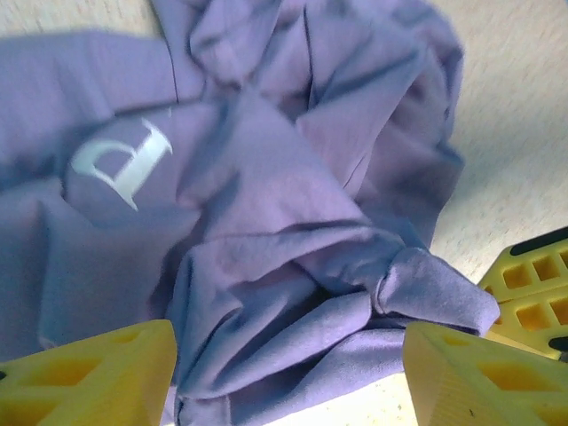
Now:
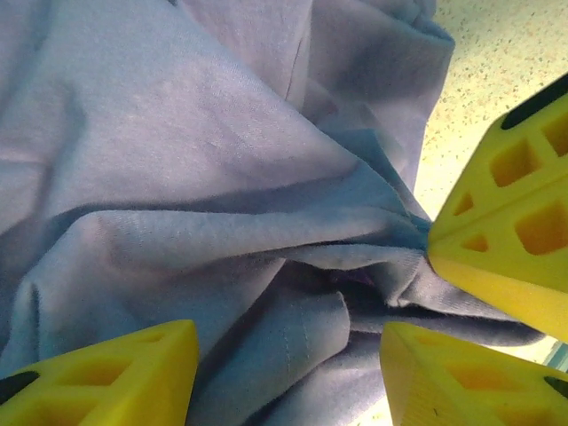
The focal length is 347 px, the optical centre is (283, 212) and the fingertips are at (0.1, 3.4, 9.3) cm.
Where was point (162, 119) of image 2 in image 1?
[280, 196]
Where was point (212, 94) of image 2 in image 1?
[312, 186]
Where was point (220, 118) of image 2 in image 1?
[312, 201]
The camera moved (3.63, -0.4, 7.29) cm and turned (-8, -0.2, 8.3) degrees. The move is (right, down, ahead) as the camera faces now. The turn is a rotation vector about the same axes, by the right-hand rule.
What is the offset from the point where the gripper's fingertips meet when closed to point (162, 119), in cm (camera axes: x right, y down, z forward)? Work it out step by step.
Match in image 1: (280, 196)
Lens distortion: small
Without the rotation = (280, 196) rotated by (8, 0.2, -8.3) degrees = (275, 148)
Shift in x = 275 - 162 = 113 px
Pixels from centre = 275 - 283 = -8 px
Depth = (focal length · move right - pixels from centre · move ahead) / shift = (347 · 3.63 - (-8) · 7.29) / 113 = (1259.61 - (-58.32)) / 113 = 1317.93 / 113 = 11.7 cm
Right of the camera = (x - centre x) · depth / focal length = (162 - 283) · 11.7 / 347 = -4.1 cm
Down from the camera = (y - centre y) · depth / focal length = (119 - 212) · 11.7 / 347 = -3.1 cm
From the fingertips = (right, down, depth) - fingertips = (-4.1, -3.1, 11.7) - (0.1, 3.4, 9.3) = (-4.2, -6.5, 2.4) cm
Between the fingers? no
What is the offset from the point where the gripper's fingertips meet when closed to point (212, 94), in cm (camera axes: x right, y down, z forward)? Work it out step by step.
Match in image 1: (312, 186)
Lens distortion: small
Without the rotation = (312, 186) rotated by (8, 0.2, -8.3) degrees = (306, 132)
Shift in x = 306 - 212 = 94 px
Pixels from centre = 306 - 283 = 23 px
Depth = (focal length · move right - pixels from centre · move ahead) / shift = (347 · 3.63 - 23 · 7.29) / 94 = (1259.61 - 167.67) / 94 = 1091.94 / 94 = 11.6 cm
Right of the camera = (x - centre x) · depth / focal length = (212 - 283) · 11.6 / 347 = -2.4 cm
Down from the camera = (y - centre y) · depth / focal length = (94 - 212) · 11.6 / 347 = -3.9 cm
From the fingertips = (right, down, depth) - fingertips = (-2.4, -3.9, 11.6) - (0.1, 3.4, 9.3) = (-2.5, -7.3, 2.3) cm
Between the fingers? no
